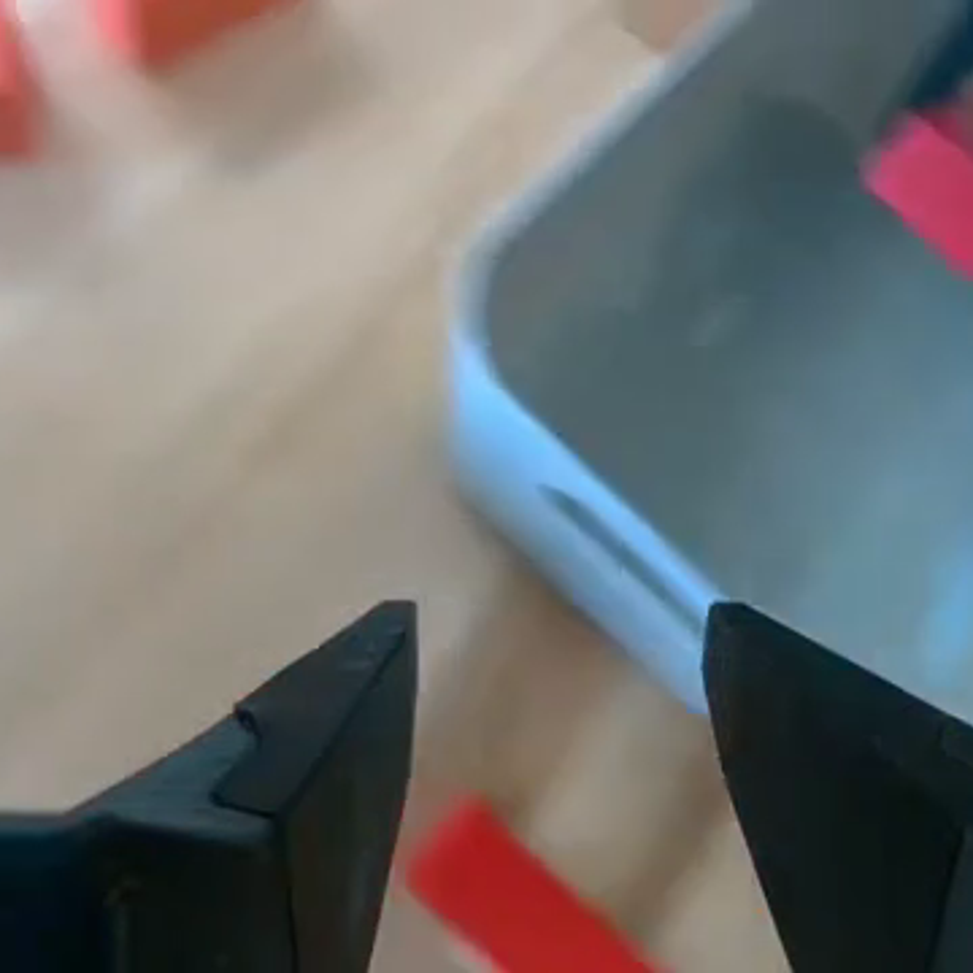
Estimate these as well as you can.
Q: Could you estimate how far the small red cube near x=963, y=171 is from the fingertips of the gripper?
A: roughly 129 millimetres
